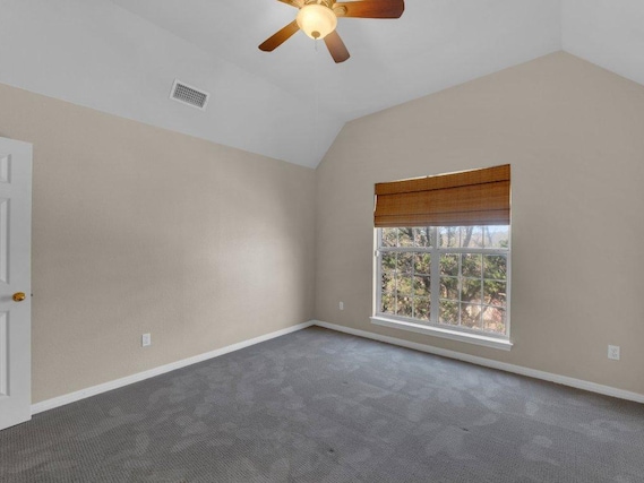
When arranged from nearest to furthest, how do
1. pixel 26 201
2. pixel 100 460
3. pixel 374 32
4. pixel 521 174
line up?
pixel 100 460 < pixel 26 201 < pixel 374 32 < pixel 521 174

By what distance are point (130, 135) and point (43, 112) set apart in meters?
0.60

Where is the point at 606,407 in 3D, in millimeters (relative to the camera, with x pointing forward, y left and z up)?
(2441, -2194, -1287)

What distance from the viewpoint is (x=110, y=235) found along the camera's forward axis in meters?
2.69

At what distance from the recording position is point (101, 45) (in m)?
2.28

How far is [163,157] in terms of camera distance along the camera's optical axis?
3.04 m

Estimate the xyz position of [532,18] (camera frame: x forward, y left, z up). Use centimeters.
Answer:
(242, -162, 172)

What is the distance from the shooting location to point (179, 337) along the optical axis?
3.17m

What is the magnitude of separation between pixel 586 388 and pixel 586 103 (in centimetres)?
247

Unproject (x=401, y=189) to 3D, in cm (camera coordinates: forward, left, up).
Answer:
(384, -97, 64)

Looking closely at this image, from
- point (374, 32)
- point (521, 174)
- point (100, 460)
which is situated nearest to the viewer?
point (100, 460)

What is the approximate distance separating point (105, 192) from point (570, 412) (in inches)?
162

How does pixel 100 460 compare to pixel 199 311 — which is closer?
pixel 100 460

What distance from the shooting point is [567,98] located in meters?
2.80

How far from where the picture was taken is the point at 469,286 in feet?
11.3

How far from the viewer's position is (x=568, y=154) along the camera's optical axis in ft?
9.21

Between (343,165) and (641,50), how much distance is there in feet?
9.62

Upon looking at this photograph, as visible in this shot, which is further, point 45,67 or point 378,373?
point 378,373

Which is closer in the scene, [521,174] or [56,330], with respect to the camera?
[56,330]

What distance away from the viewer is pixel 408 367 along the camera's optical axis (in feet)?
10.5

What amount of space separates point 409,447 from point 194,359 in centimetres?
230

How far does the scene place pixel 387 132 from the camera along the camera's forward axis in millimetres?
3914

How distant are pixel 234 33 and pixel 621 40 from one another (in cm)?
281
